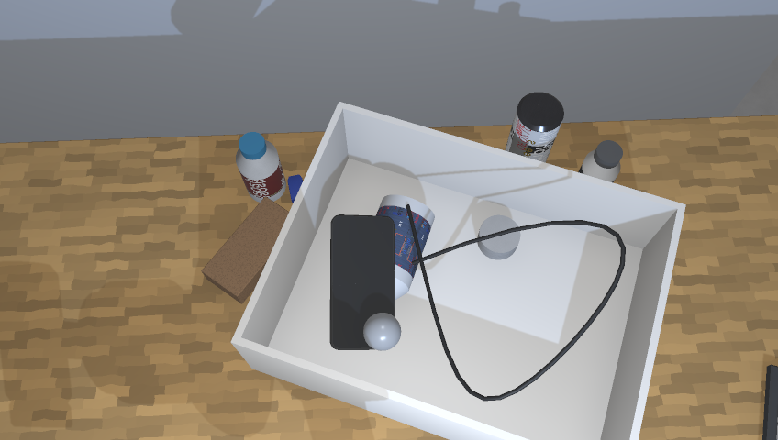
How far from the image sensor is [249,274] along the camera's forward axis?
2.748ft

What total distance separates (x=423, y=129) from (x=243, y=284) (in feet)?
0.90

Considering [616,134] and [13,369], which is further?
[616,134]

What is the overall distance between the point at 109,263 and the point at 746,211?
0.79 metres

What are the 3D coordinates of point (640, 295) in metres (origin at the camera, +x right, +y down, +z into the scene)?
(0.285, 0.086, 0.812)

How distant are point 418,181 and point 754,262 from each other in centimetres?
42.1

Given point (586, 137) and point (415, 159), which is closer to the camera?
point (415, 159)

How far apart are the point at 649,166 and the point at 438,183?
276mm

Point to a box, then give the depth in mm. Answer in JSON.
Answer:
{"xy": [247, 251], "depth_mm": 849}

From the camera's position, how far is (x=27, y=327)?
33.23 inches

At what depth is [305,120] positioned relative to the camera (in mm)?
1587

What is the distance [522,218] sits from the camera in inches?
35.25

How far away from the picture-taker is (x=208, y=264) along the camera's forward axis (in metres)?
0.84

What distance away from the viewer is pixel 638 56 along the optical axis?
1.42 meters

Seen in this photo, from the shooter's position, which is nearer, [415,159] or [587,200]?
[587,200]

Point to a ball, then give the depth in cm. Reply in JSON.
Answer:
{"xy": [382, 331], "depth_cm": 73.6}

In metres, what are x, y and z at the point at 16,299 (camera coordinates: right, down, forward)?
(-0.446, 0.095, 0.858)

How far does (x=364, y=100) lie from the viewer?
1.52 m

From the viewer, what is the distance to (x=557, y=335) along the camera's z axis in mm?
835
